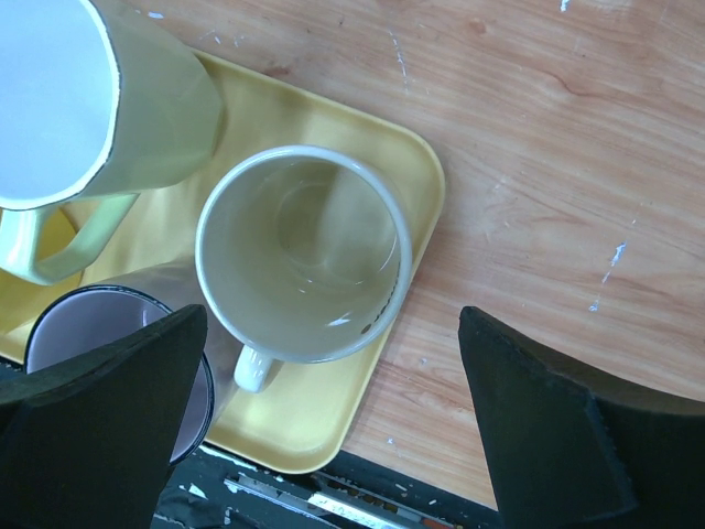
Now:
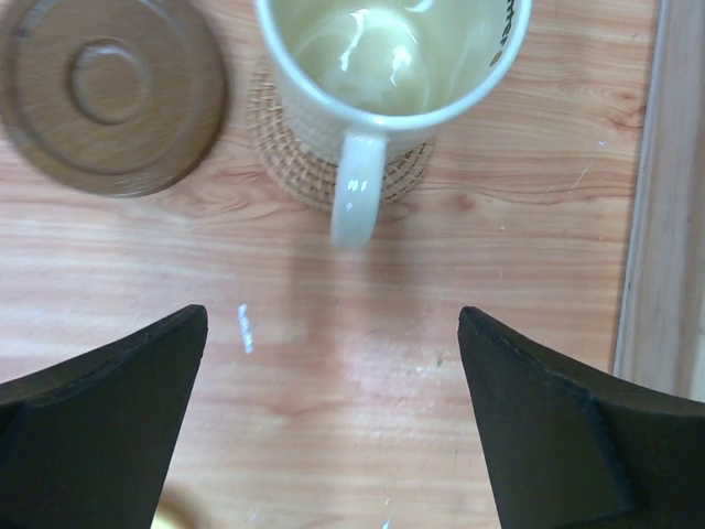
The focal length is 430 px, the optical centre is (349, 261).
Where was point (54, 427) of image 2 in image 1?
on the gripper
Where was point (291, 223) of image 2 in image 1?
out of view
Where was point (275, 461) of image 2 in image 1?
[541, 139]
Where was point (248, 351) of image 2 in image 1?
[562, 9]
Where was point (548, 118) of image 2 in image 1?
out of view
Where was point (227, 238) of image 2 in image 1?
out of view
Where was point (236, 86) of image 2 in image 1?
out of view
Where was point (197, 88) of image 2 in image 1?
out of view
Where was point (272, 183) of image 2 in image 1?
out of view
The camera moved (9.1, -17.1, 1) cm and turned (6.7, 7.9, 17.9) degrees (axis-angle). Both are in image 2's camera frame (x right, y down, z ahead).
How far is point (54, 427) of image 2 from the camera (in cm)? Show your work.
Same point in image 1: it moves with the camera, so can't triangulate
Depth ≈ 7.4 cm
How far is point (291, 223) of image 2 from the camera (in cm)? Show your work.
Same point in image 1: out of view, so can't triangulate
Depth ≈ 22.5 cm
